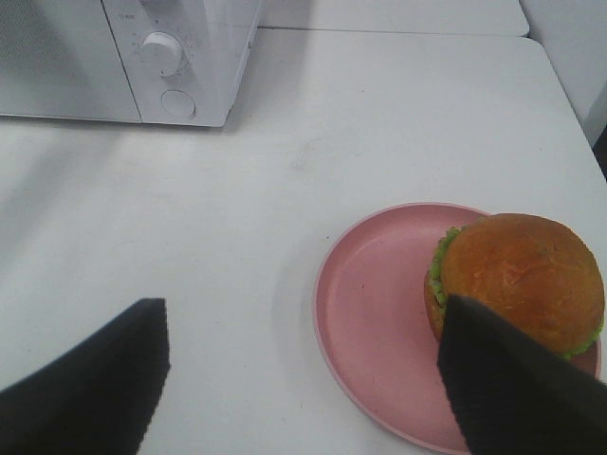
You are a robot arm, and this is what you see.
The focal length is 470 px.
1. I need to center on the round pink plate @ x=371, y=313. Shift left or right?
right
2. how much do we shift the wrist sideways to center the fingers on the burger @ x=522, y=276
right by 13.5 cm
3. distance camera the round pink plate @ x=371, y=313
38.4 cm
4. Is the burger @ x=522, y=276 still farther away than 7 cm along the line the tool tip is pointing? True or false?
true
